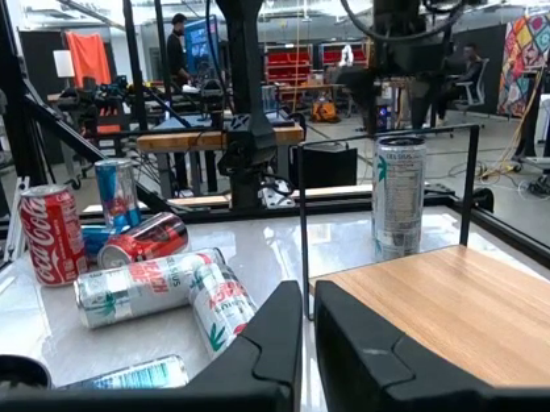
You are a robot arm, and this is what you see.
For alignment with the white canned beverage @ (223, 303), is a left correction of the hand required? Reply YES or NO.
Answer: YES
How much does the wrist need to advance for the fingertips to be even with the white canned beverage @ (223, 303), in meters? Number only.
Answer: 0.225
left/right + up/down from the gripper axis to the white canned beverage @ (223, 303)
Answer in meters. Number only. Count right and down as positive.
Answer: [-0.047, 0.125]
